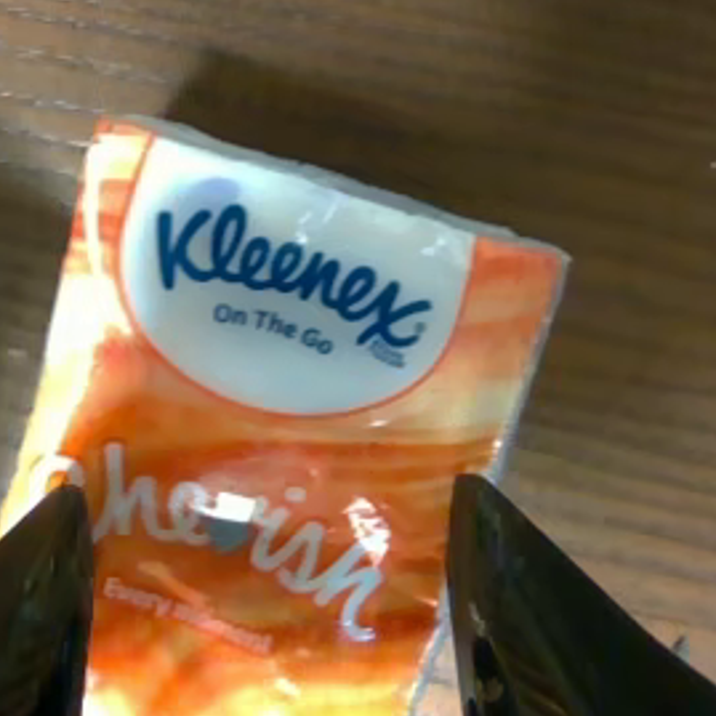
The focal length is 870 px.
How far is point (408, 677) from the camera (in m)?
0.096
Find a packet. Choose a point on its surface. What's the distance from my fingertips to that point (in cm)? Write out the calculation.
Where the fingertips would meet: at (254, 561), depth ≈ 9.5 cm
Packet: at (302, 323), depth ≈ 9.0 cm
Forward = object depth − fingertip depth = 9.0 − 9.5 = -0.5 cm
Right of the fingertips ≈ 0.5 cm
Down from the fingertips ≈ -2.7 cm
Straight-line distance = √(forward² + right² + down²) = √((-0.5)² + 0.5² + (-2.7)²) = 2.8 cm
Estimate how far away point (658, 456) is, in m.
0.119
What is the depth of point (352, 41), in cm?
11.6
